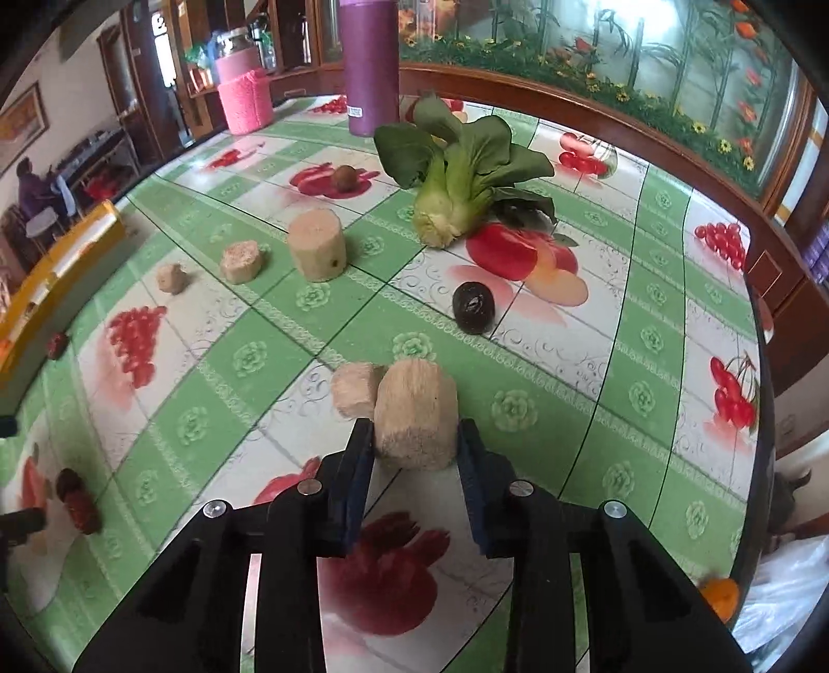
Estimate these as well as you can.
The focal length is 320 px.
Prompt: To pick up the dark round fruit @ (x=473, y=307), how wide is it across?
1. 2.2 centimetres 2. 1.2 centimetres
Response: 1. 2.2 centimetres

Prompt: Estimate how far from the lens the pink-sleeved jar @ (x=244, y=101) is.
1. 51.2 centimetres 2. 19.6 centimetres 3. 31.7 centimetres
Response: 3. 31.7 centimetres

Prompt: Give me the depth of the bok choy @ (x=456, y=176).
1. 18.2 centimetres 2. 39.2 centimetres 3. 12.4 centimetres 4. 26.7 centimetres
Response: 1. 18.2 centimetres

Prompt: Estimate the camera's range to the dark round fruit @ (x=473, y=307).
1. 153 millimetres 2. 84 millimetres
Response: 1. 153 millimetres

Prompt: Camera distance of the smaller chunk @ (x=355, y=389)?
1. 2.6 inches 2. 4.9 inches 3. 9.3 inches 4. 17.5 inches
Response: 2. 4.9 inches

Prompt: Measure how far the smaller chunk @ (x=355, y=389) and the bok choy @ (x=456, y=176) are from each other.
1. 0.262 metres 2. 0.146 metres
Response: 2. 0.146 metres

